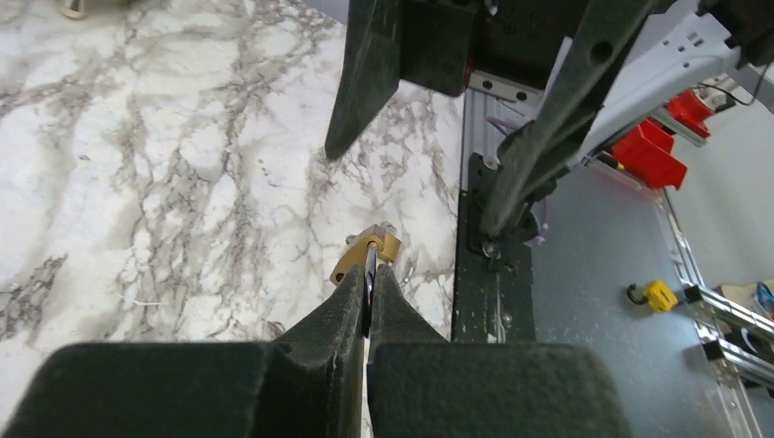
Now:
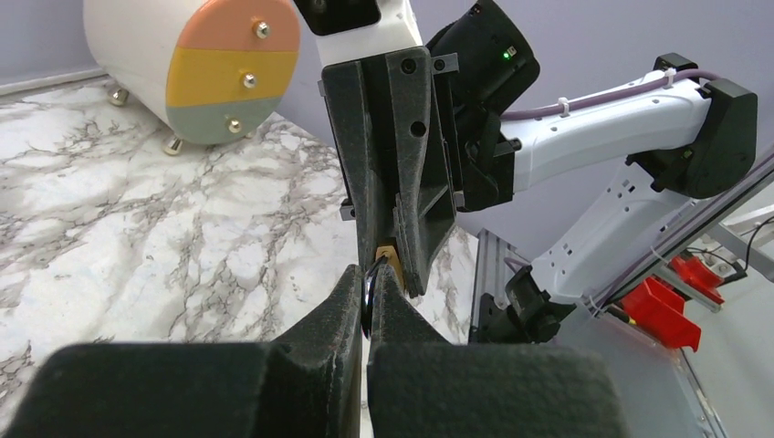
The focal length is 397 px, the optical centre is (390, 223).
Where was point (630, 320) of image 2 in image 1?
[618, 165]
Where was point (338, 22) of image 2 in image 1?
moved
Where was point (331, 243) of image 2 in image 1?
[300, 114]
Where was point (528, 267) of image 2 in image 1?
[527, 125]
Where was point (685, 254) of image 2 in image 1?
[685, 90]
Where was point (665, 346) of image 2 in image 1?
[649, 187]
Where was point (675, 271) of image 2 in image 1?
[668, 108]
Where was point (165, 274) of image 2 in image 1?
[109, 175]
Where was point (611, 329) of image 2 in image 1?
[600, 176]
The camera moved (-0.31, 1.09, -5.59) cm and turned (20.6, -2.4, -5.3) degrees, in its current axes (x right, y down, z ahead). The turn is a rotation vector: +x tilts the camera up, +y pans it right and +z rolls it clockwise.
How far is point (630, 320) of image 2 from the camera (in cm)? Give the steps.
In image 1: (618, 165)
Lens distortion: small
Corrected for the turn = (618, 165) rotated by (-20.6, 2.4, 5.3) degrees = (644, 333)
Shift in x = 644 - 630 = 14 px
Pixels from centre = 644 - 390 = 254 px
Depth = (focal length · move right - pixels from centre · move ahead) / shift = (397 · (-0.31) - 254 · (-5.59)) / 14 = (-123.07 - (-1419.86)) / 14 = 1296.79 / 14 = 92.6 cm
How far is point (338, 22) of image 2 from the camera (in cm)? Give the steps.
In image 1: it moved, so can't triangulate
Depth ≈ 21.4 cm
